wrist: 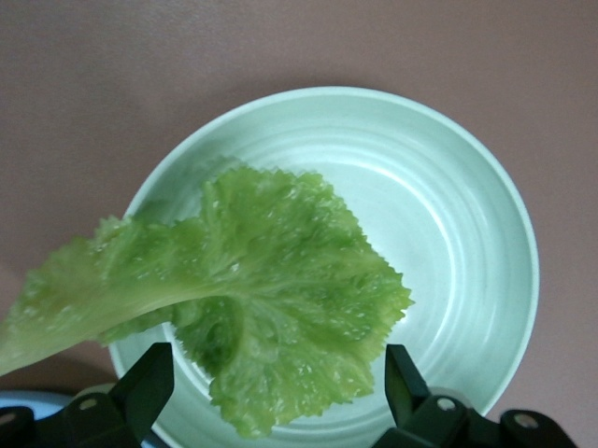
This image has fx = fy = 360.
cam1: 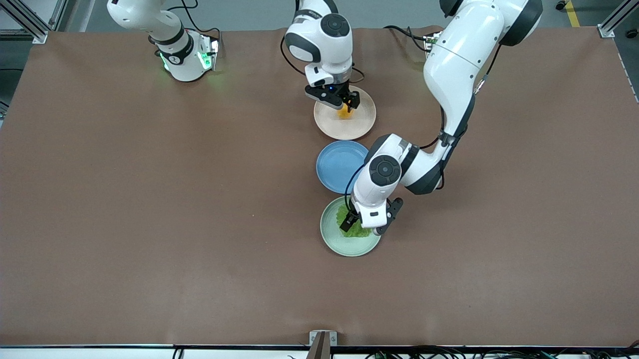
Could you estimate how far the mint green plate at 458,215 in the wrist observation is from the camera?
17.6 centimeters

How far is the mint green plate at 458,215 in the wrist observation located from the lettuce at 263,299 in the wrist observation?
10.4 centimeters

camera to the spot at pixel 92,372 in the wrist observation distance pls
18.9 centimeters

